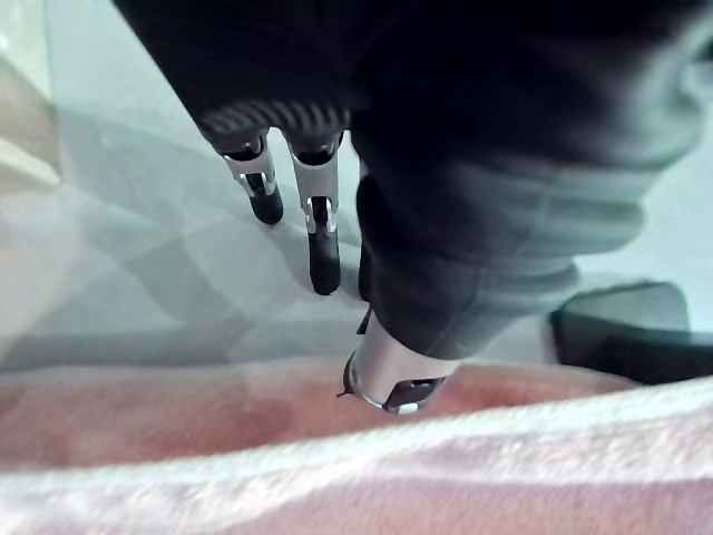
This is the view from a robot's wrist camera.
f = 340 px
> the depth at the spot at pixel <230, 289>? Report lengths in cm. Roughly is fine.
Roughly 16 cm
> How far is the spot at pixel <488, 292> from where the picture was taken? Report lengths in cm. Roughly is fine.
Roughly 7 cm
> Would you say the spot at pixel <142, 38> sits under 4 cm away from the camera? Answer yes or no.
No
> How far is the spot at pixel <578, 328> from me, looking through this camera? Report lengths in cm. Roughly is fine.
Roughly 15 cm
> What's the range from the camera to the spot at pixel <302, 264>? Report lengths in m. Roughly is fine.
Roughly 0.16 m
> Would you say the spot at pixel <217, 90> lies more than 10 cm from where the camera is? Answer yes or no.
No
